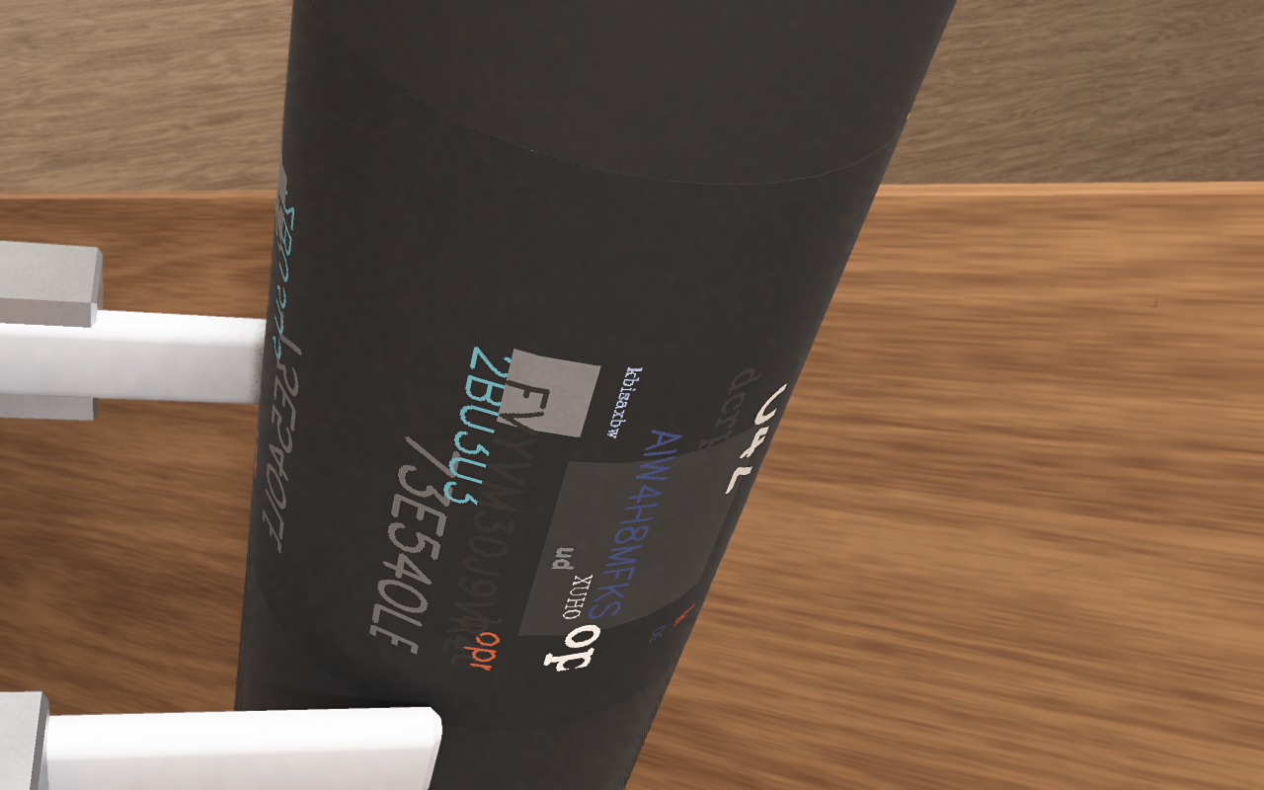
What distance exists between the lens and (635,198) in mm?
170

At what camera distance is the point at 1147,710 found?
0.469 meters

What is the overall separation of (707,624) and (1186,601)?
0.626 feet

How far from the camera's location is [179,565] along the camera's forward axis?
0.783 m

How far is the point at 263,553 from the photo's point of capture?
24.7 centimetres

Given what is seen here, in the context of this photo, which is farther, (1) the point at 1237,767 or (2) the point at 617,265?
(1) the point at 1237,767

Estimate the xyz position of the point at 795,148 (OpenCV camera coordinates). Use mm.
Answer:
(20, -30, 172)

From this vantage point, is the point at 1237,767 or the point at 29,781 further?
the point at 1237,767

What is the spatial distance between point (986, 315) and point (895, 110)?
0.949ft

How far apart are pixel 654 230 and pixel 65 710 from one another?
2.804 ft

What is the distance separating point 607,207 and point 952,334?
1.041ft

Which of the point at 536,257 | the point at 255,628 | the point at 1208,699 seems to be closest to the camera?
the point at 536,257

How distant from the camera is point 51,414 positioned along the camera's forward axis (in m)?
0.292

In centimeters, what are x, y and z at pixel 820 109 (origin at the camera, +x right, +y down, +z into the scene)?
(2.2, -3.4, 16.9)

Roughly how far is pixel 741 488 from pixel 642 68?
0.293 ft

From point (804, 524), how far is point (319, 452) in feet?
1.095

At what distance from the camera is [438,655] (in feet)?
0.753

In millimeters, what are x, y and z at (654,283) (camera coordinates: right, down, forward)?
(3, -14, 179)

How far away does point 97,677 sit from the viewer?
0.875 m

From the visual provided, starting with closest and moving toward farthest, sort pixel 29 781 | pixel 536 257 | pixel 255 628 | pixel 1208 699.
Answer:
pixel 536 257, pixel 29 781, pixel 255 628, pixel 1208 699

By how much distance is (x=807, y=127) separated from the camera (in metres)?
0.170

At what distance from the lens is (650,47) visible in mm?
157

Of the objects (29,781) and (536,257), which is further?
(29,781)
